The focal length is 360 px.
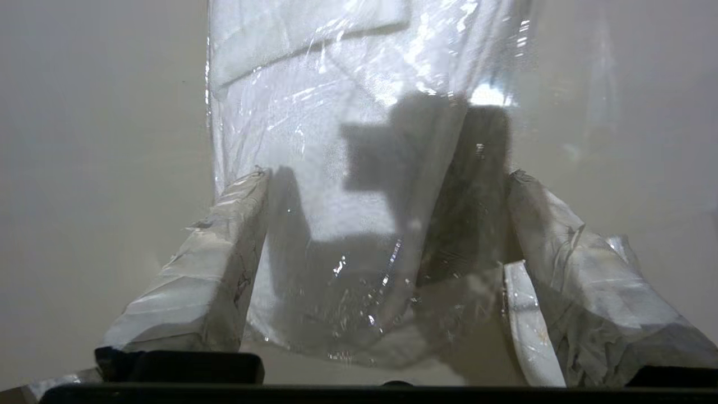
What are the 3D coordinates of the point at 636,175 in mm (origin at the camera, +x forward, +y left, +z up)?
(328, -248, 26)

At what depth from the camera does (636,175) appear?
0.327m

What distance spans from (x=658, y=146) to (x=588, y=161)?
0.060m

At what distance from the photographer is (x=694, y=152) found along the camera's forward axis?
0.315m

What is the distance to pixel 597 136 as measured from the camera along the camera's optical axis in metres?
0.321

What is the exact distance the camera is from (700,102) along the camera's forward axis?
30.5 cm

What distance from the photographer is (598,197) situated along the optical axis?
1.098 feet

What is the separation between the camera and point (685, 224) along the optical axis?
1.078 feet

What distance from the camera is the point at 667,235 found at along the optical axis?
1.094ft

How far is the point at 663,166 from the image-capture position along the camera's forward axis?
322mm

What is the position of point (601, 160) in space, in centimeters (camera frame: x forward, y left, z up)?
(32.5, -21.4, 4.0)

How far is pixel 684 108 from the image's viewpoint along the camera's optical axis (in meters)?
0.308

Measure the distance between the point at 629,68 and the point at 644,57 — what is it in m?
0.014

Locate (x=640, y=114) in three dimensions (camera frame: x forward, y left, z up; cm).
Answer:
(31.4, -24.0, 7.8)
